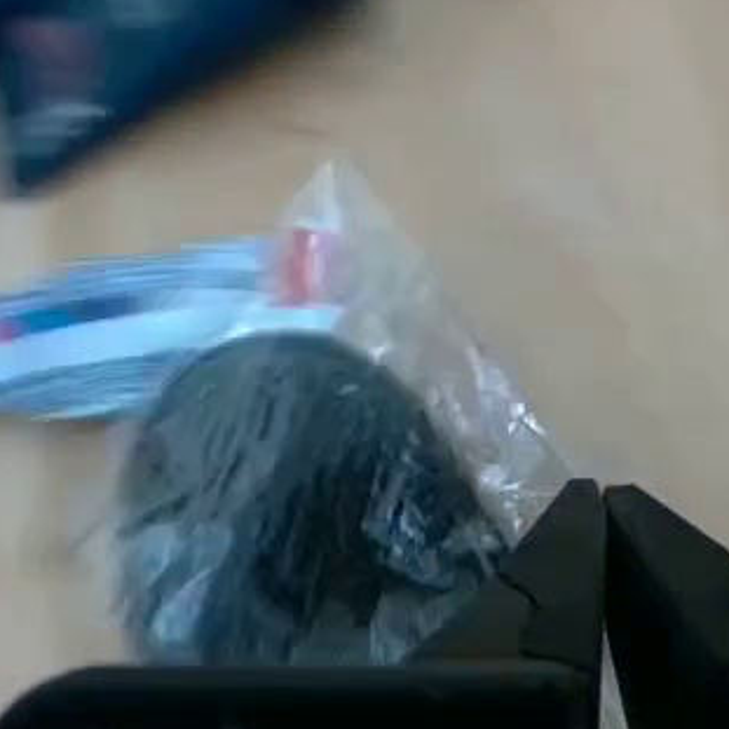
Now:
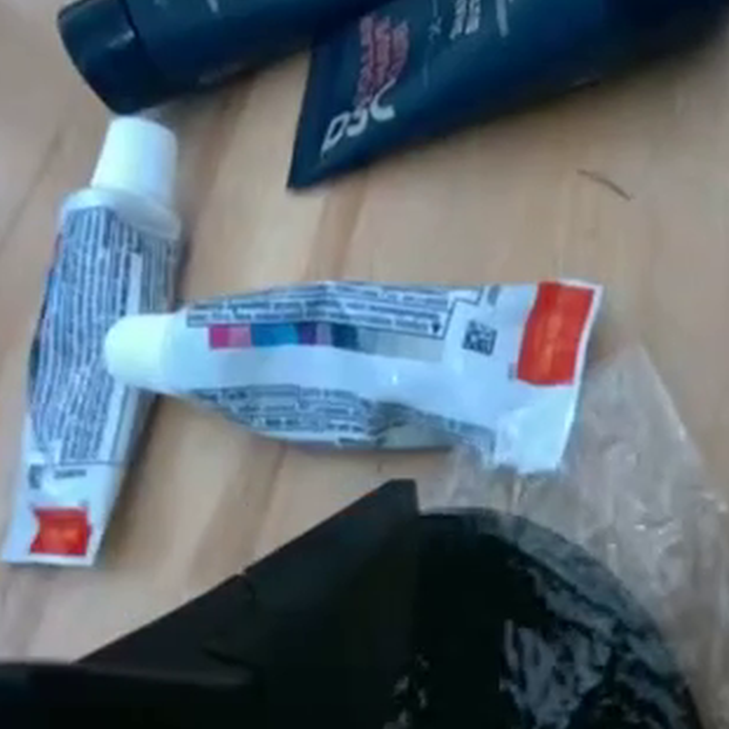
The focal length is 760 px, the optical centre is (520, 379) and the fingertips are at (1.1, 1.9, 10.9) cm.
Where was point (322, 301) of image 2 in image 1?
[80, 279]
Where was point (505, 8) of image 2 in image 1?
out of view
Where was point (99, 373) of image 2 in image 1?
out of view
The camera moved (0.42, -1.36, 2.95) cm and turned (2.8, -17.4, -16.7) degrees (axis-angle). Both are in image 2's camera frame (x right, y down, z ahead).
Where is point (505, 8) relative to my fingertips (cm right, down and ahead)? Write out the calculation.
In image 1: out of view, so can't triangulate
Depth by eye ≈ 14.7 cm
Right of the camera = (x − centre x) × depth ÷ focal length = (505 − 520) × 14.7 ÷ 760 = -0.3 cm
Down from the camera = (y − centre y) × depth ÷ focal length = (8 − 379) × 14.7 ÷ 760 = -7.2 cm
Offset = (right, down, depth) − fingertips = (-0.3, -7.2, 14.7) − (1.1, 1.9, 10.9) = (-1.4, -9.1, 3.8) cm
Is that point where the fingertips would close? no
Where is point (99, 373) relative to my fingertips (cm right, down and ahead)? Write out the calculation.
In image 1: out of view, so can't triangulate
Depth by eye ≈ 15.4 cm
Right of the camera = (x − centre x) × depth ÷ focal length = (99 − 520) × 15.4 ÷ 760 = -8.5 cm
Down from the camera = (y − centre y) × depth ÷ focal length = (373 − 379) × 15.4 ÷ 760 = -0.1 cm
Offset = (right, down, depth) − fingertips = (-8.5, -0.1, 15.4) − (1.1, 1.9, 10.9) = (-9.6, -2.0, 4.5) cm
Is that point where the fingertips would close? no
